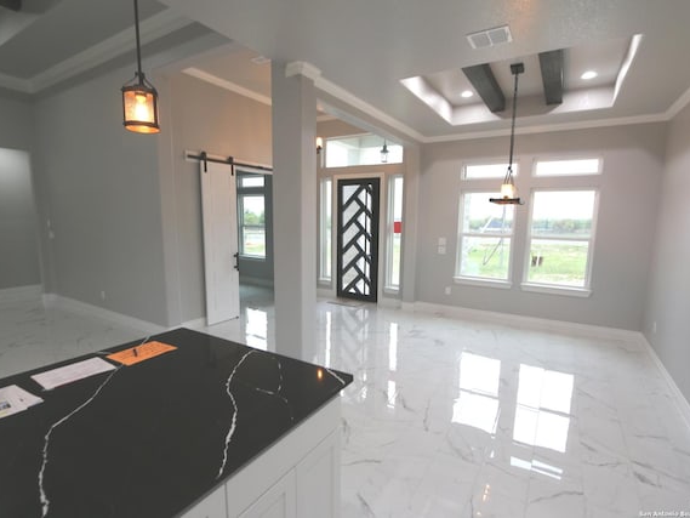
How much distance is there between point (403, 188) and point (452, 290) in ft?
6.20

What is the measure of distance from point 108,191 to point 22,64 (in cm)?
207

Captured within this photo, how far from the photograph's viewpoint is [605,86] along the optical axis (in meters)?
3.89

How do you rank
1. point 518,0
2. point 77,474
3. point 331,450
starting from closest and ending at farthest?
point 77,474 < point 331,450 < point 518,0

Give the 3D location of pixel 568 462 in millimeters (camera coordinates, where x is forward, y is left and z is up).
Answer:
(2258, -1483, -1353)

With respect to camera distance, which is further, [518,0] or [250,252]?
[250,252]

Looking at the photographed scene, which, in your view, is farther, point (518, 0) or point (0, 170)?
point (0, 170)

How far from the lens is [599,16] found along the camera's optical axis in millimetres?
2193

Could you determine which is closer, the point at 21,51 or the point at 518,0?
the point at 518,0

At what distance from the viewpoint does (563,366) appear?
367cm

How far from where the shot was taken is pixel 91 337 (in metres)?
4.43

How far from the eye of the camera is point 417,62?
9.63ft

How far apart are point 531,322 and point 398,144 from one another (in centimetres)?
342

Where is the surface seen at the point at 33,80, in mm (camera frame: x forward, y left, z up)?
(5354, 4670, 2674)

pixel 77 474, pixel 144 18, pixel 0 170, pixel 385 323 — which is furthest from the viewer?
pixel 0 170

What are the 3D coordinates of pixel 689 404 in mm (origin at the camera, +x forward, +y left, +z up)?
(2735, -2801, -1184)

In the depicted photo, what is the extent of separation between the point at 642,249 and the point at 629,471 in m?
3.21

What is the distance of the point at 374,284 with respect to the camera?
629cm

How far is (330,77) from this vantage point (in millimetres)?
3278

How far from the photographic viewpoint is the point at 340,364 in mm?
3698

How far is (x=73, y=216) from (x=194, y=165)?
2.31 meters

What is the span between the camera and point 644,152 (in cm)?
418

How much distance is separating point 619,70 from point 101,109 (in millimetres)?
6098
